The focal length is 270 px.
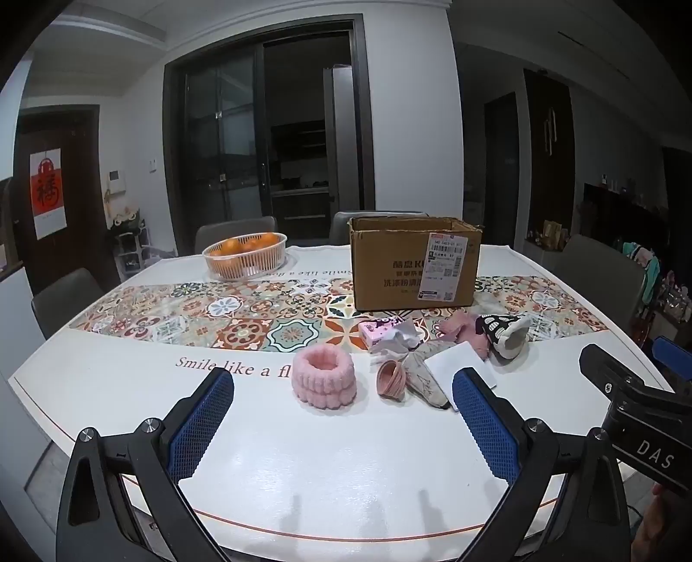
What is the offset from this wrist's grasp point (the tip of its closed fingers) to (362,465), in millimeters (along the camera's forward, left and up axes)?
(88, -19, -131)

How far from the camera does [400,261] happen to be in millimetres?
437

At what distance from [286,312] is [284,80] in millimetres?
3806

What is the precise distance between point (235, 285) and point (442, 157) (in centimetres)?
144.6

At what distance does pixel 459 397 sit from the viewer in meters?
0.099

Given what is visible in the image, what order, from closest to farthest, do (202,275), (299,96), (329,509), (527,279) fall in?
(329,509) → (527,279) → (202,275) → (299,96)

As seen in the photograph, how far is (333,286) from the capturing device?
0.597m

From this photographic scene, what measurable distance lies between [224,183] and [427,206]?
1428 mm

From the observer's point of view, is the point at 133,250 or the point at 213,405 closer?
the point at 213,405

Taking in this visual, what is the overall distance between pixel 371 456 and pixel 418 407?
0.086 m

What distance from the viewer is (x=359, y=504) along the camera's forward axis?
180 mm

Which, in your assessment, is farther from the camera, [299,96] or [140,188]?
[299,96]

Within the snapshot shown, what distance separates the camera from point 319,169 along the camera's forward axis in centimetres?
347.6

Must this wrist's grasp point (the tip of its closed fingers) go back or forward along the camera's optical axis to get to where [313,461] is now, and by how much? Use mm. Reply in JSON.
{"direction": "forward", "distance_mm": 94}

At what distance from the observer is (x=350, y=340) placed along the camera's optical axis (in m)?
0.412

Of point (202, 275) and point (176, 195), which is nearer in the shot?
point (202, 275)

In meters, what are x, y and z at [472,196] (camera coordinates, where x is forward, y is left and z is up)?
(3.273, -1.840, 1.377)

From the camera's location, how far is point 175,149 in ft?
5.024

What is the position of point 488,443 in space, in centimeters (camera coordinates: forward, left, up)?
(7.1, -5.0, -5.2)

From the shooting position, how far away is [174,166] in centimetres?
157.0

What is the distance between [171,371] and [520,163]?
323.5cm

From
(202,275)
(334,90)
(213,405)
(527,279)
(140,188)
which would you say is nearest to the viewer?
(213,405)

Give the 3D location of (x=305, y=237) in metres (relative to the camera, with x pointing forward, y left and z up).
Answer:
(3.592, 0.511, 0.779)

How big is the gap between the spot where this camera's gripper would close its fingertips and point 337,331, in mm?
304

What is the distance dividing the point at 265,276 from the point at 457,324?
488 millimetres

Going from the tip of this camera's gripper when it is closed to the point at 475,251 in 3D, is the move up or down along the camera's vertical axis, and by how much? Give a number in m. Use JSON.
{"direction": "up", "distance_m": 0.109}

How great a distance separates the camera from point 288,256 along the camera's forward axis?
0.833 meters
